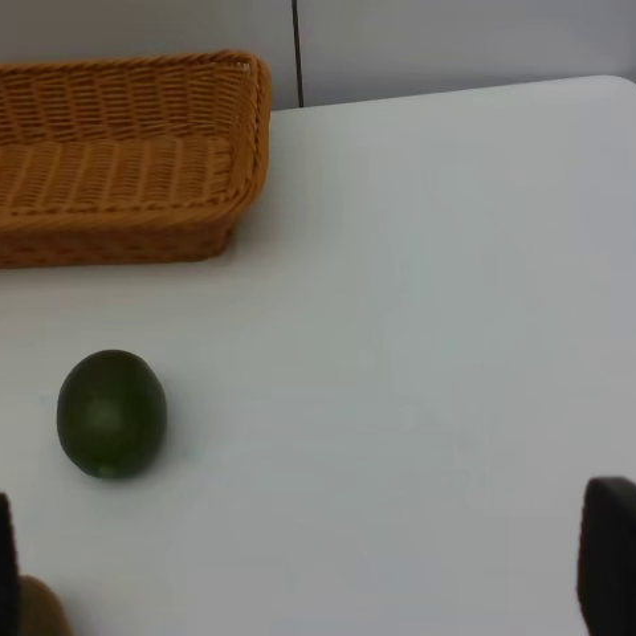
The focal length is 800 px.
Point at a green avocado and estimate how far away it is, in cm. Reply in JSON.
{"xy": [110, 412], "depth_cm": 40.8}
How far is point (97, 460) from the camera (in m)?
0.41
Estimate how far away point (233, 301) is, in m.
0.52
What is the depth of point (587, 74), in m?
0.67
